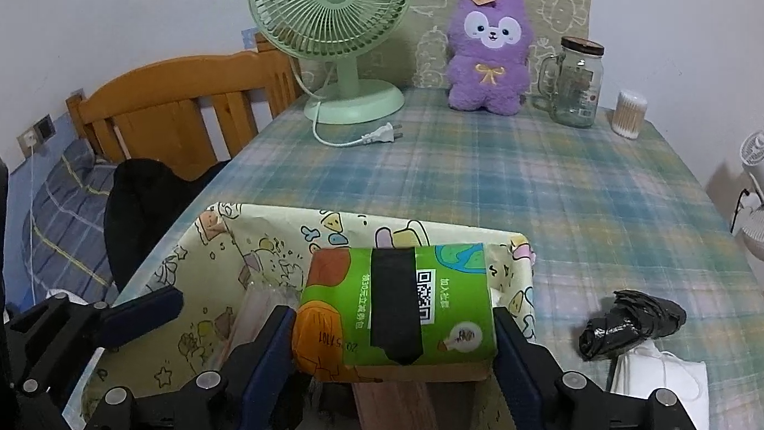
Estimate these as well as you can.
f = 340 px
Operator: I'd like to know the width of the tissue pack at pixel (x=395, y=306). Report lengths in inches.
Robot: 2.7 inches
Operator: Compare the depth of the tissue pack at pixel (x=395, y=306) and the purple plush toy at pixel (x=488, y=53); which is closer to the camera?
Robot: the tissue pack
Operator: Need the closer of the white cloth at pixel (x=661, y=378) and the table at pixel (x=529, y=177) to the camera.
Robot: the white cloth
Operator: From the tissue pack at pixel (x=395, y=306), how far is the table at pixel (x=529, y=177) in inches?
Robot: 12.6 inches
